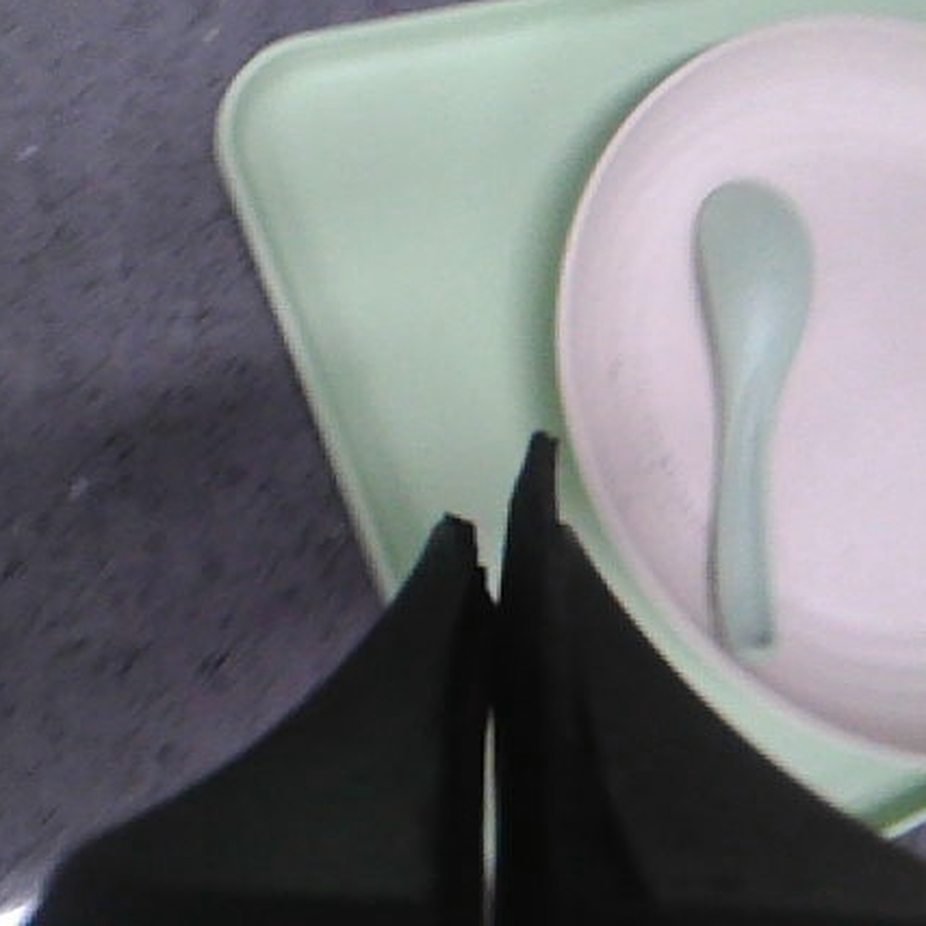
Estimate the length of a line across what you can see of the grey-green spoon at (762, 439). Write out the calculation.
Real size ≈ 13.6 cm
Edges: (751, 182), (772, 639)
Size in the image = √((772 - 751)² + (639 - 182)²) = 457 px
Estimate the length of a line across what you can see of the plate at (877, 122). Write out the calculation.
Real size ≈ 21.4 cm
Edges: (882, 18), (882, 749)
Size in the image = 749 - 18 = 731 px
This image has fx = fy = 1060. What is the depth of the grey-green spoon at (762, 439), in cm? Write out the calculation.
Depth = focal length · real size / size in the image = 1060 · 13.6 / 457 = 31.5 cm
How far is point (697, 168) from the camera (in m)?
0.320
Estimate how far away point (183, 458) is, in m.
0.275
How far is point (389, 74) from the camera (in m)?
0.310
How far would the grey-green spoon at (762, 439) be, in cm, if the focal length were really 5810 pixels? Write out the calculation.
Depth = focal length · real size / size in the image = 5810 · 13.6 / 457 = 172.9 cm
